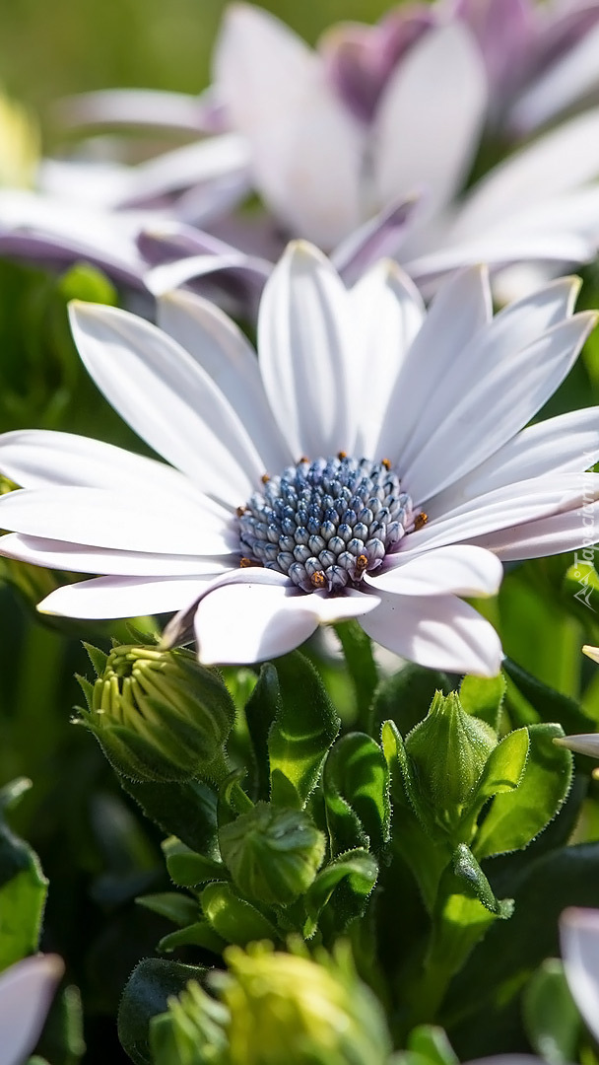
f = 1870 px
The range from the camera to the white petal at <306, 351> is 18.0cm.
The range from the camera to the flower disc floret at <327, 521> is 17.4cm.
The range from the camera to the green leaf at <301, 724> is 14.9cm.
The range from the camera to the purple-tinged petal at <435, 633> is 14.1cm.
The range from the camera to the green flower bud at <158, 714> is 14.4cm.
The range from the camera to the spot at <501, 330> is 16.8cm.
